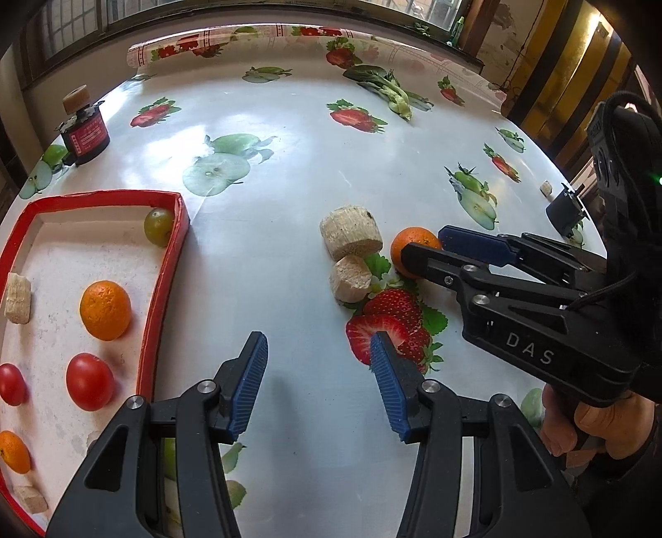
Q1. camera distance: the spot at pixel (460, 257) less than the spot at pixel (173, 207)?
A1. Yes

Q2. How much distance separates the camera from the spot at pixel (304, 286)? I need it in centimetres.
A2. About 15.8 cm

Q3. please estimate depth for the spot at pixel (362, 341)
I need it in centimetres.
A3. About 14.7 cm

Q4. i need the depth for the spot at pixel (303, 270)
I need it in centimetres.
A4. About 16.4 cm

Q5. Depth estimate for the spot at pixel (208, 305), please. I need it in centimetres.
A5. About 14.2 cm

